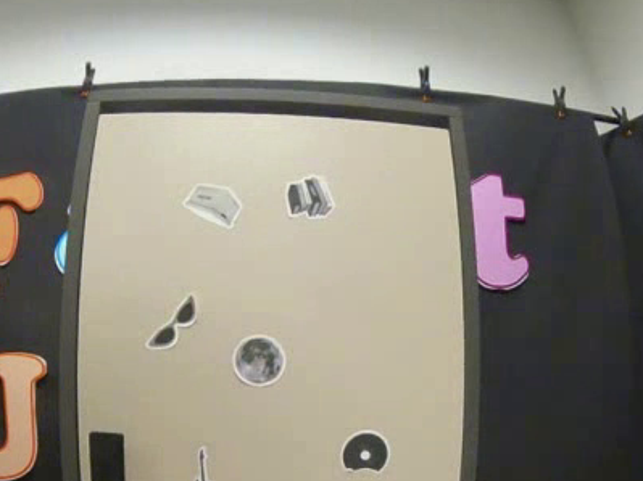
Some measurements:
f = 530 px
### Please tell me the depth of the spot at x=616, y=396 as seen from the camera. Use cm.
The spot at x=616, y=396 sits about 100.1 cm away.

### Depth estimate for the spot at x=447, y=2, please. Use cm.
It's 172.7 cm away.

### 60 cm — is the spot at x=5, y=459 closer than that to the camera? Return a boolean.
false

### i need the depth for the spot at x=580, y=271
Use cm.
It's roughly 115.0 cm from the lens.

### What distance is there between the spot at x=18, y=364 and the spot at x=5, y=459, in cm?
Estimated: 22.7 cm.

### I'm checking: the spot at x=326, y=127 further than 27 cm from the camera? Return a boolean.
true

